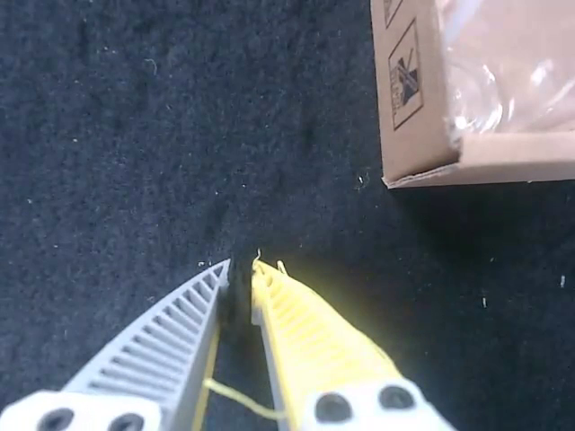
How far is the spot at pixel (132, 76) from where the picture was taken? -> 161 mm
Distance of the spot at pixel (381, 201) from the lens? -> 159 mm
what is distance between the spot at pixel (96, 234) and the spot at pixel (381, 201) -> 110 mm
The spot at pixel (132, 76) from the spot at pixel (496, 389), distance? -> 183 mm
What's the distance between the spot at pixel (223, 168) and the spot at pixel (475, 39)? -> 107 mm
what depth is the spot at pixel (475, 39) at -> 153 mm
Give me the depth of the spot at pixel (37, 184). -> 157 mm
